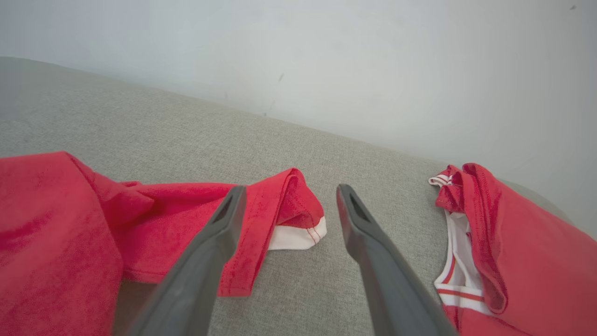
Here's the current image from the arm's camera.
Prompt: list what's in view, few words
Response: red and white fabric, grey surface, pale wall, two gripper fingers

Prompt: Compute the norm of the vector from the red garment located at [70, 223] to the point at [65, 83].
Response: approximately 36.0 centimeters

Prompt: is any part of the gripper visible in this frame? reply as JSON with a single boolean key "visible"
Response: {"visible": true}

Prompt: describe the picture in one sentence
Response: Two dark gripper fingers point toward a grey surface with crumpled red fabric with white trim on the left and right, and a pale wall behind.

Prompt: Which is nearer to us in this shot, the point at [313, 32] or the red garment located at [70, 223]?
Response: the red garment located at [70, 223]

